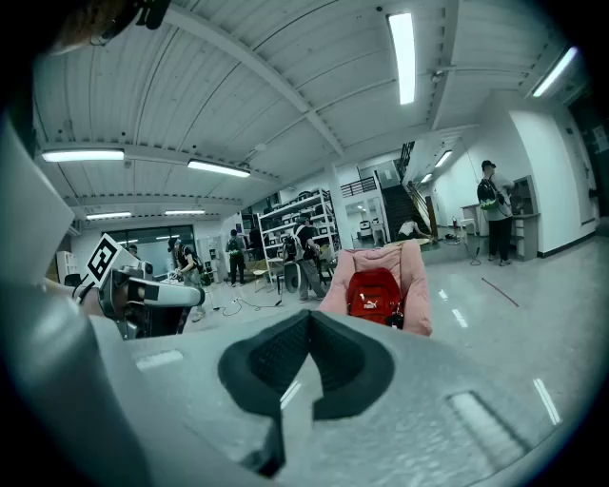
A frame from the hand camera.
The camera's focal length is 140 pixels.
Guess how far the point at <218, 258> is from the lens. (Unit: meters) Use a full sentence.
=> The z-distance from the camera to the point at <218, 258> is 4.974 meters.
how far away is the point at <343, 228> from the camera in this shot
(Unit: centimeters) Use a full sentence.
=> The distance from the camera to the point at <343, 228> is 324.7 centimeters.
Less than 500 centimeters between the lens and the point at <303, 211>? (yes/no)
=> yes
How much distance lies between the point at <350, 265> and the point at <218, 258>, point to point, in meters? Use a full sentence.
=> The real-world distance between the point at <350, 265> and the point at <218, 258> is approximately 5.372 meters.
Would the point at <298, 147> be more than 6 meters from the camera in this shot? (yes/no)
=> no
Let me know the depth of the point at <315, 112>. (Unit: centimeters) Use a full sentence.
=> The range from the camera to the point at <315, 112> is 178.8 centimeters.
